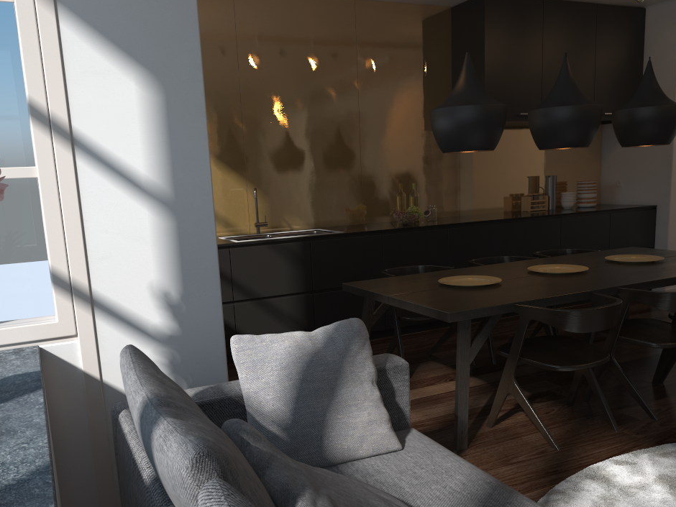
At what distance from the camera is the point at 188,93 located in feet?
7.30

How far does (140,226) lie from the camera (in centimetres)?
219

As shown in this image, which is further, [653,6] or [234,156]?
[653,6]

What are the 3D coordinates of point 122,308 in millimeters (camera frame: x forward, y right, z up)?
(2179, -745, -191)

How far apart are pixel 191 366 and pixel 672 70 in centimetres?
580

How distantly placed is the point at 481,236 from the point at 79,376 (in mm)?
4035

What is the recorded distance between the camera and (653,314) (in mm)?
5594

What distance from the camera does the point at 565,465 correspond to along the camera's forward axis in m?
2.78

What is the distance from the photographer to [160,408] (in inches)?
51.1

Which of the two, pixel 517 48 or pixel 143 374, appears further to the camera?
pixel 517 48

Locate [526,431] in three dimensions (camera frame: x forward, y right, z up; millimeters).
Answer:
(3173, 955, -902)

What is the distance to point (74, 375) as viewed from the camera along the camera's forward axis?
6.97ft

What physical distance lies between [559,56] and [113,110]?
195 inches

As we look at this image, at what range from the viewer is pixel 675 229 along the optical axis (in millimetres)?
6398

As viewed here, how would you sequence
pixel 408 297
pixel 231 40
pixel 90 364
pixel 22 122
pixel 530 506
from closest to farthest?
pixel 530 506, pixel 90 364, pixel 408 297, pixel 231 40, pixel 22 122

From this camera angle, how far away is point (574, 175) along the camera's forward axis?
6.88 meters

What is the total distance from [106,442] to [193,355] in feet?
1.39

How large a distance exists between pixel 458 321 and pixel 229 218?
8.94 ft

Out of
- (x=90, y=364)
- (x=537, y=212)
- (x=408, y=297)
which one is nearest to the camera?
(x=90, y=364)

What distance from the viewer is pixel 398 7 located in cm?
578

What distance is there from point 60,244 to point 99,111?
452mm

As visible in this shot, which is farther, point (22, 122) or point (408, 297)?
point (22, 122)

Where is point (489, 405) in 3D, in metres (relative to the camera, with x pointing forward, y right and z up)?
(3.55, 0.86, -0.86)
